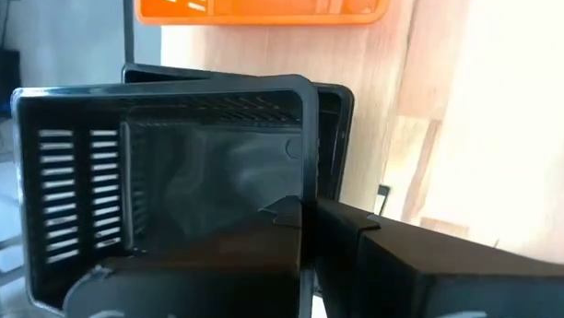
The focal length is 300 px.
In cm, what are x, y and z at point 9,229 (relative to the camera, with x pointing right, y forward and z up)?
(-197.1, 212.7, -51.4)

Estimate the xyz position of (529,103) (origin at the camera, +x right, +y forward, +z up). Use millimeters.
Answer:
(227, 272, 51)

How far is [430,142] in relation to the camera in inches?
12.27

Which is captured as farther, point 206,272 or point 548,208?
point 548,208

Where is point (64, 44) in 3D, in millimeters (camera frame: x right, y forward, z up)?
(-1177, 1595, 619)

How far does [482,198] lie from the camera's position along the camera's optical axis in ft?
0.98

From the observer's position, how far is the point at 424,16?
297 millimetres

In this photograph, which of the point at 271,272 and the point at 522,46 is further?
the point at 522,46

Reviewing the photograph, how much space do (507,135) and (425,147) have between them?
72 mm

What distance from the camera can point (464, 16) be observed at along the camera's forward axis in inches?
11.14

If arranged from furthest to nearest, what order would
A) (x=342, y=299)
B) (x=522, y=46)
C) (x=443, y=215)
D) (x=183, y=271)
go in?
1. (x=443, y=215)
2. (x=522, y=46)
3. (x=342, y=299)
4. (x=183, y=271)

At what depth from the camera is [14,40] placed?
5.871 feet

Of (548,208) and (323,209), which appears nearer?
(323,209)

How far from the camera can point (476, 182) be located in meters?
0.30

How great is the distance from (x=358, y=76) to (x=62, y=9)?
1882 millimetres

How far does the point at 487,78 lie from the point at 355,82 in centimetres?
12.5

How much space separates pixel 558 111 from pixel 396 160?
14.3cm

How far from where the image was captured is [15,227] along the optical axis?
6.835 ft

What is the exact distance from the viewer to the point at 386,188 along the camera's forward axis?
0.34m

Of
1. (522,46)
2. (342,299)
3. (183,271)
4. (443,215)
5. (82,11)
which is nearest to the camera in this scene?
(183,271)

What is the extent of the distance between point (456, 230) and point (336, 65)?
221 mm

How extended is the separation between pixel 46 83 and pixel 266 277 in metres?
2.22

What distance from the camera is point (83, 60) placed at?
5.091 feet
